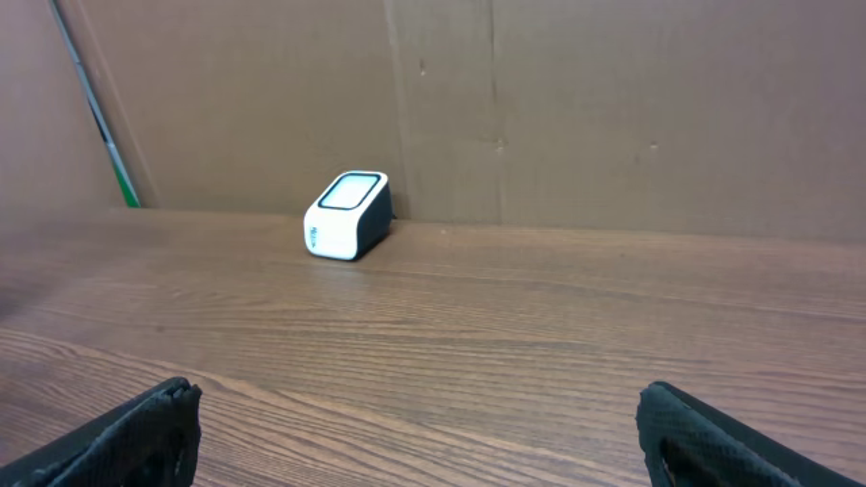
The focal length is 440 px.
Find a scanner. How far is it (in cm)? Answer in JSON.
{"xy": [349, 215], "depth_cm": 57.7}
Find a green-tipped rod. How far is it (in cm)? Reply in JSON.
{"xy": [94, 110], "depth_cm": 94.5}
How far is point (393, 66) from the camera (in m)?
0.614
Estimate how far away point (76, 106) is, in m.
0.924
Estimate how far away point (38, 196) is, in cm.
88.5
